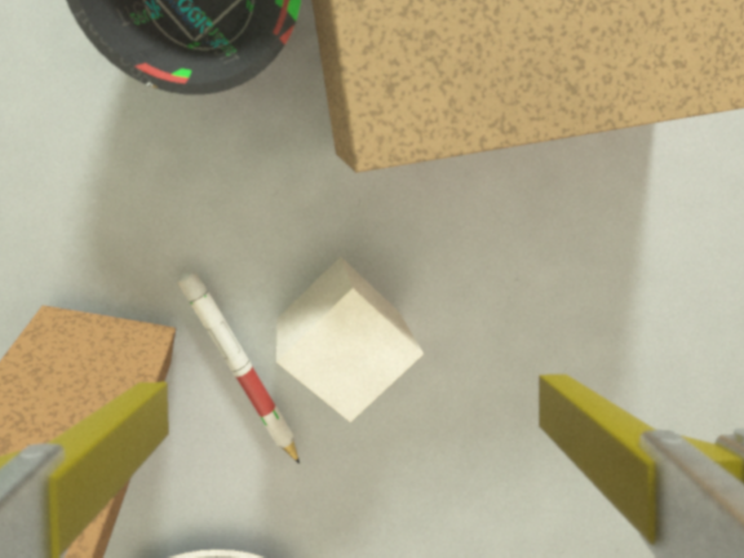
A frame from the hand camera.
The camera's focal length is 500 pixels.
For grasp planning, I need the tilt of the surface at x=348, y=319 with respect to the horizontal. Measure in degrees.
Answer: 0°.
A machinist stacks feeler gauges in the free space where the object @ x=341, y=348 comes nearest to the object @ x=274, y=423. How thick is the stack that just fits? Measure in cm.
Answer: 2.2 centimeters.
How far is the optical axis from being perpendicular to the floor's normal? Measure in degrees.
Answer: 68°.
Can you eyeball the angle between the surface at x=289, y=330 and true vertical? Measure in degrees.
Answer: 0°.
